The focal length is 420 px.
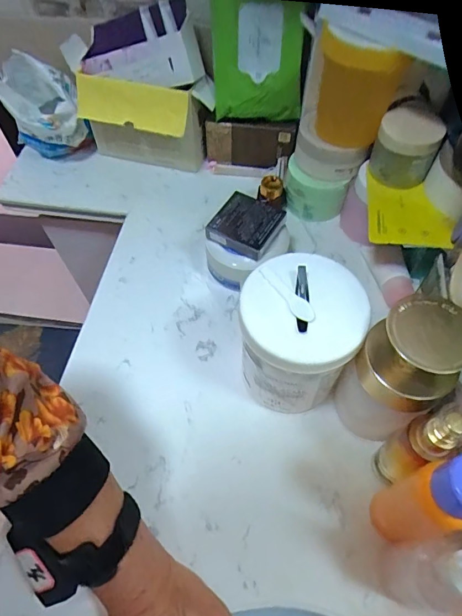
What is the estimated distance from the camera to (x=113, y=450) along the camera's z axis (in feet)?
1.400

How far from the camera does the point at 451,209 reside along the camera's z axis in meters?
0.466

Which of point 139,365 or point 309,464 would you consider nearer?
point 309,464

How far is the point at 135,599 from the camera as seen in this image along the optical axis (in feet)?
1.024

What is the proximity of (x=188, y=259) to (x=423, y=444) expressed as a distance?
1.172ft

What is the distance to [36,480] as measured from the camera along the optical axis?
26.2 centimetres

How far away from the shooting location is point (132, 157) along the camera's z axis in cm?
66.1

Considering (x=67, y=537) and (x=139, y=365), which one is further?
(x=139, y=365)

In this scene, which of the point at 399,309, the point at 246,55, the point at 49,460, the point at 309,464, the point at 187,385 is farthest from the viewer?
the point at 246,55

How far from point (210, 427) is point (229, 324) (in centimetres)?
12.4

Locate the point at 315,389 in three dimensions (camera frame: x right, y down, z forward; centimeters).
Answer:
(7.8, 7.6, 38.8)

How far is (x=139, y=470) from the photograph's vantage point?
41.6 centimetres

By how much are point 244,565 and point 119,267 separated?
0.370 meters

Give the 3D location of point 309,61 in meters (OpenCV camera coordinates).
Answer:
(0.096, -0.301, 0.512)

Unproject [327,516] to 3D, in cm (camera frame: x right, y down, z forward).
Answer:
(9.1, 19.7, 39.6)

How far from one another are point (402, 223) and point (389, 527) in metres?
0.310

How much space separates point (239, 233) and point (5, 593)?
0.412 m

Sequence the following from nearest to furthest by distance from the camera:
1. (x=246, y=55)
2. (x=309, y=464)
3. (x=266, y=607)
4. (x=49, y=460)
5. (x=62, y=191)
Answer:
(x=49, y=460), (x=266, y=607), (x=309, y=464), (x=246, y=55), (x=62, y=191)

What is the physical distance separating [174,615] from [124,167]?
579mm

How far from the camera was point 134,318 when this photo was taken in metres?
0.515

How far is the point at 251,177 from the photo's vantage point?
0.638 m

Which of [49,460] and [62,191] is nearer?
[49,460]

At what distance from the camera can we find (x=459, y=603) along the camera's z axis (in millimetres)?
286
